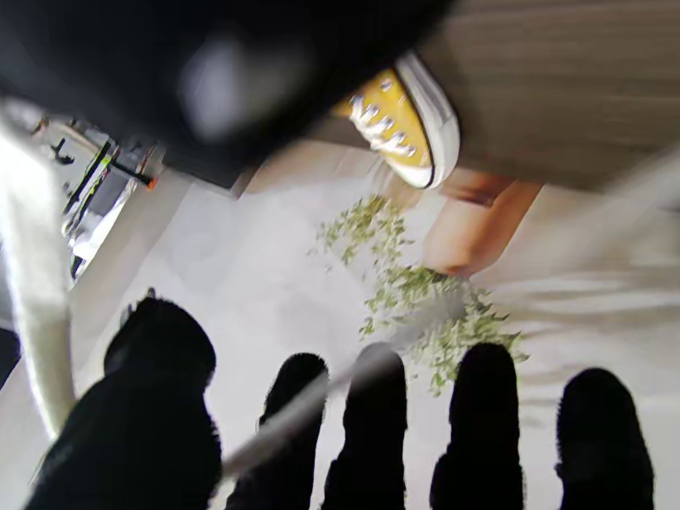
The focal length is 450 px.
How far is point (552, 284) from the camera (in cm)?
35.7
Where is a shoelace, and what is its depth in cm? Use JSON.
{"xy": [366, 127], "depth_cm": 37.4}
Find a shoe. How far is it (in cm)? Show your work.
Location: (399, 110)
Edges: (379, 152), (446, 97)
Apparent size = sqrt((446 - 379)^2 + (152 - 97)^2) = 87 px
True size: about 6.8 cm
Distance = focal length * true size / apparent size = 450 * 6.8 / 87 = 35.2 cm
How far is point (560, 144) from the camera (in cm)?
34.7
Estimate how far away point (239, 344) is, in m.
0.54
